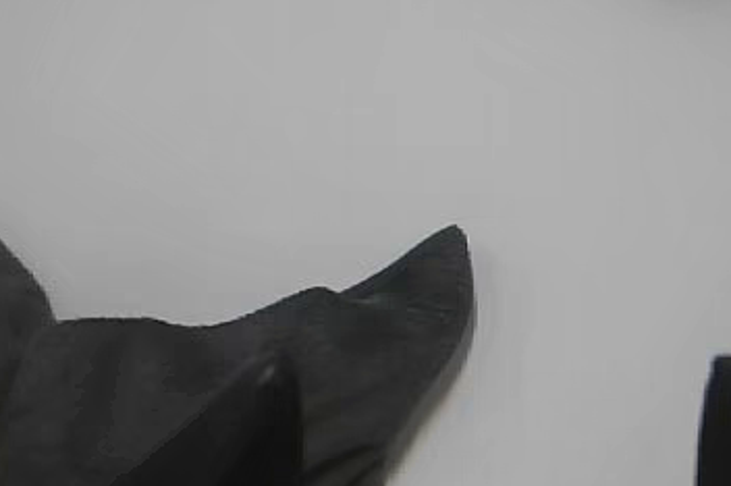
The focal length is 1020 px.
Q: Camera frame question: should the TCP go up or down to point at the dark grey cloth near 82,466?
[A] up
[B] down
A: [B] down
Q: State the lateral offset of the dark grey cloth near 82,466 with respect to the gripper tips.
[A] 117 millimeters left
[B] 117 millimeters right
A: [A] 117 millimeters left
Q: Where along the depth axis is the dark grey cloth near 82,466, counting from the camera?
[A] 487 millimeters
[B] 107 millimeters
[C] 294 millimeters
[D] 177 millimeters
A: [C] 294 millimeters
